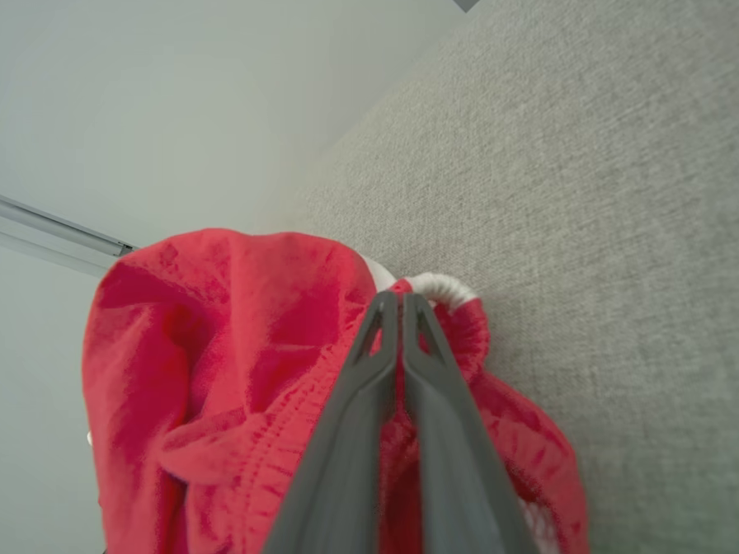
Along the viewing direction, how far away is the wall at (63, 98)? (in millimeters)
About 696 millimeters.

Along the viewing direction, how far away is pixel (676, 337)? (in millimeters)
About 83 millimeters.

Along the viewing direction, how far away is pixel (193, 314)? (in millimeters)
About 171 millimeters.

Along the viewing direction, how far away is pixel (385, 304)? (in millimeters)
About 98 millimeters.

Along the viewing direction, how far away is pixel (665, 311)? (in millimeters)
About 87 millimeters.

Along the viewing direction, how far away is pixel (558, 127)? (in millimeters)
About 130 millimeters.

